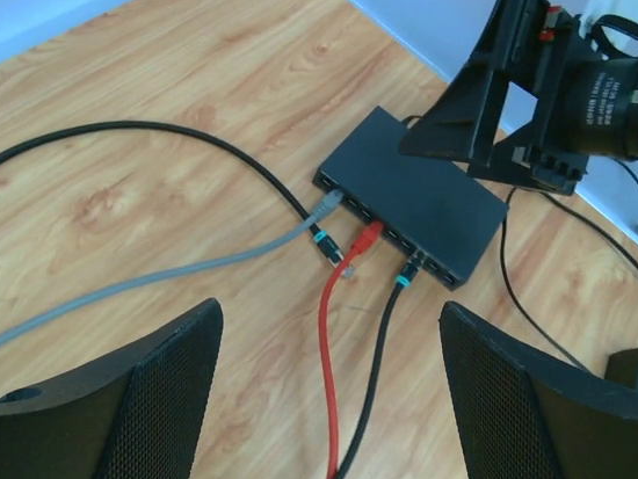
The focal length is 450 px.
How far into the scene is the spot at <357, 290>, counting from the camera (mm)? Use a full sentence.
Measured from the camera, the spot at <357, 290> is 375 millimeters away.

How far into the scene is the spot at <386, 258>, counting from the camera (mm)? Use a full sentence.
Measured from the camera, the spot at <386, 258> is 394 millimeters away.

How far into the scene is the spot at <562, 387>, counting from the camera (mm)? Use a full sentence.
Measured from the camera, the spot at <562, 387> is 78 millimeters away.

